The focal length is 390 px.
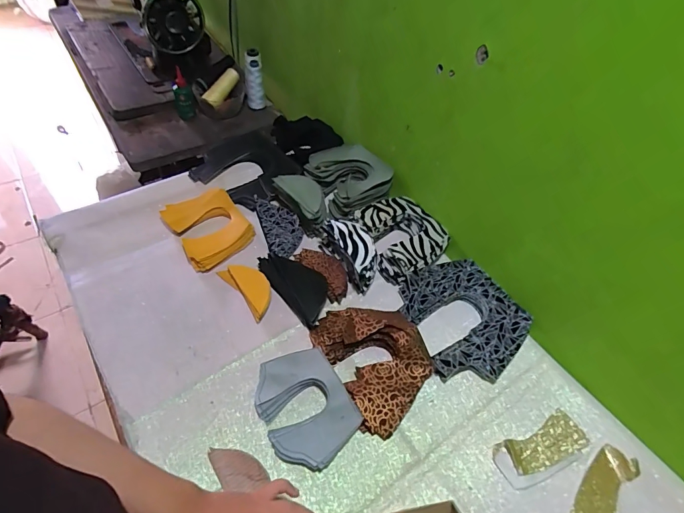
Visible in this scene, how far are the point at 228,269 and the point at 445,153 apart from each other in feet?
1.361

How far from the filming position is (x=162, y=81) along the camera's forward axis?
101.4 centimetres

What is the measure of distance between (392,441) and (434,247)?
1.081 feet

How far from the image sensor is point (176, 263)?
687 millimetres

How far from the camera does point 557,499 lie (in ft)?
1.703

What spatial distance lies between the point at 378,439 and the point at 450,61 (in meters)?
0.551

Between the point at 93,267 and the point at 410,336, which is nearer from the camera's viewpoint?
the point at 410,336

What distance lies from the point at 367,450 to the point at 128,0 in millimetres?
1464

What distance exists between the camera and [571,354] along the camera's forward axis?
0.653m

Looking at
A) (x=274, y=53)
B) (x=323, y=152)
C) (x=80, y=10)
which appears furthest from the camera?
(x=80, y=10)

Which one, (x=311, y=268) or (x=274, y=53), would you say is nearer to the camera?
(x=311, y=268)

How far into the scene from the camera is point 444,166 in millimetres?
674

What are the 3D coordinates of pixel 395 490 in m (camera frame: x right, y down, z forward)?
(0.067, 0.298, 0.506)

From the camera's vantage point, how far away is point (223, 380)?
567 millimetres

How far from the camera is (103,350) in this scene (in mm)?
568

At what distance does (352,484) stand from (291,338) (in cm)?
21.9

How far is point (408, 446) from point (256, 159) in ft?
2.065

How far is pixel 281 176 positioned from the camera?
0.742 metres

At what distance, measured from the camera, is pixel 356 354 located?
0.623 metres

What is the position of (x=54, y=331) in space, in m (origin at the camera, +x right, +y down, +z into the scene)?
(-1.041, 0.271, 1.367)

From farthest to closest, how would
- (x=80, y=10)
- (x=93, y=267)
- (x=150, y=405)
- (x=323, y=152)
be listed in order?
1. (x=80, y=10)
2. (x=323, y=152)
3. (x=93, y=267)
4. (x=150, y=405)

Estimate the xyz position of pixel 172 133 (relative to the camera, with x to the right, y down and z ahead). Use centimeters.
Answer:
(-40.9, -29.7, 92.5)
